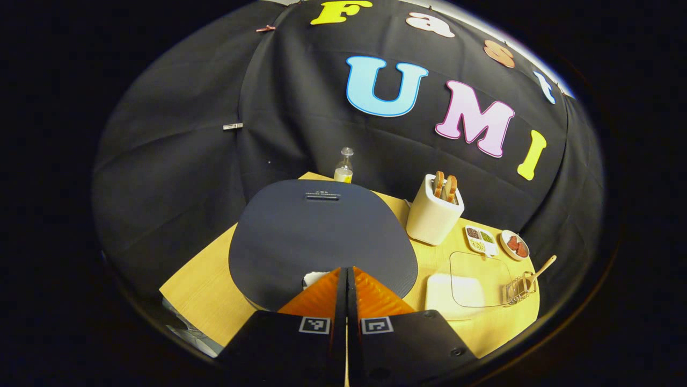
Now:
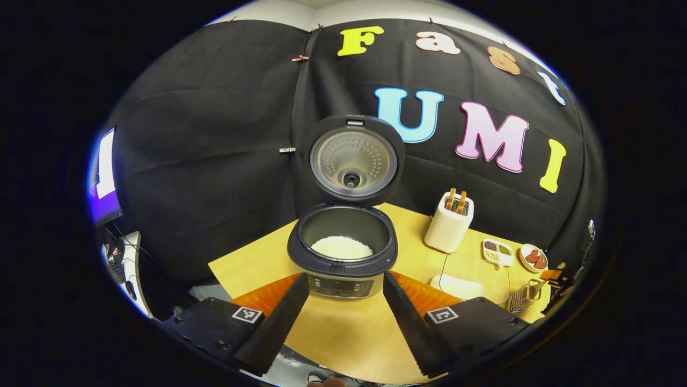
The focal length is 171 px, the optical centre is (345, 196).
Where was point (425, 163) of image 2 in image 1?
[398, 140]
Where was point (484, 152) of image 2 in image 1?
[466, 134]
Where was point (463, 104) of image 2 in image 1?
[450, 82]
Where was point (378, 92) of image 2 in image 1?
[351, 60]
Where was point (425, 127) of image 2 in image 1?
[403, 101]
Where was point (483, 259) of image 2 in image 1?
[469, 249]
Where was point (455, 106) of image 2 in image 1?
[440, 83]
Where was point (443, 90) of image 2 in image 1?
[428, 66]
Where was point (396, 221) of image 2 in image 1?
hidden
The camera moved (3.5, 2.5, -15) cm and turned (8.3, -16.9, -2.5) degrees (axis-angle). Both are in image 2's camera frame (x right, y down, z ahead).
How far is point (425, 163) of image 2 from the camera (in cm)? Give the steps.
Same point in image 1: (398, 140)
Lens distortion: too large to triangulate
Depth ≈ 71.3 cm
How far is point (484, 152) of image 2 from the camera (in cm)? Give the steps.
Same point in image 1: (466, 134)
Lens distortion: too large to triangulate
Depth ≈ 54.1 cm
